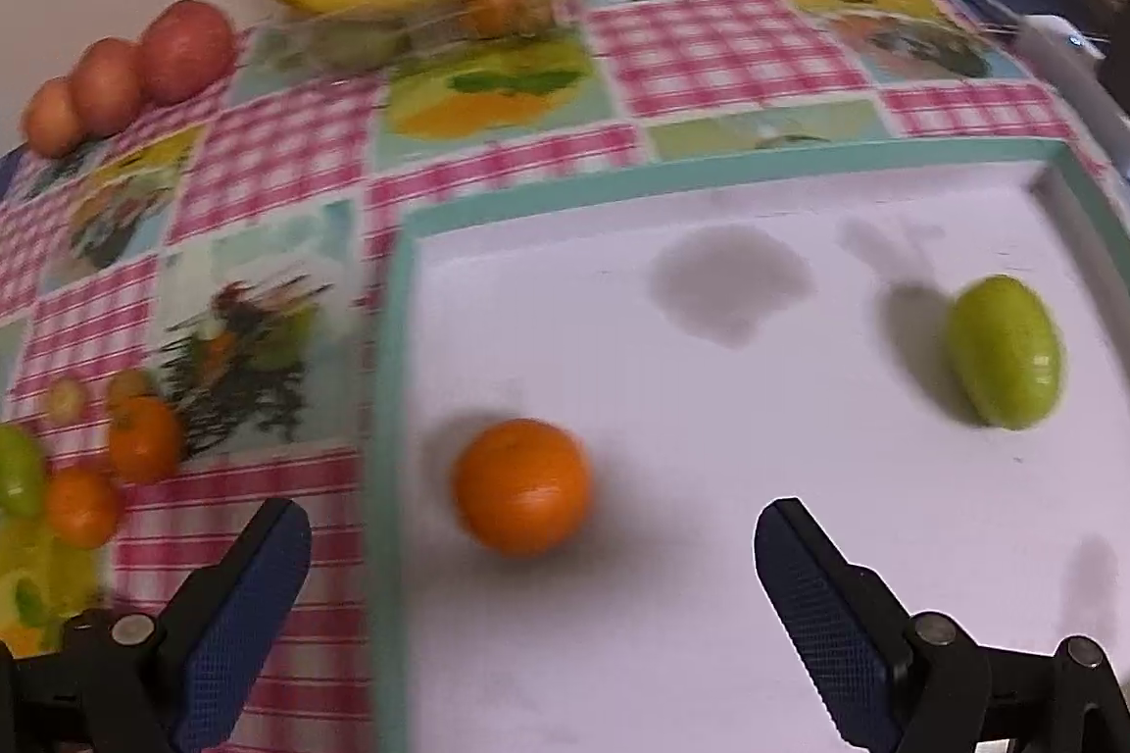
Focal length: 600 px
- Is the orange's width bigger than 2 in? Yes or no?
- no
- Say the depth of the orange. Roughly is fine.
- 6 in
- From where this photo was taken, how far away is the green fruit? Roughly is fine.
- 5 in
